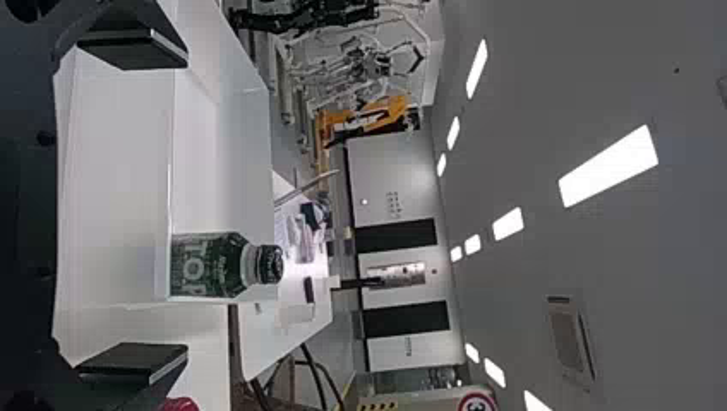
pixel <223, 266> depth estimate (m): 0.298
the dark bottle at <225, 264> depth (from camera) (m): 0.299
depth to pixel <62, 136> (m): 0.290
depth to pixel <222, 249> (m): 0.304
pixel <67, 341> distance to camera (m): 0.278
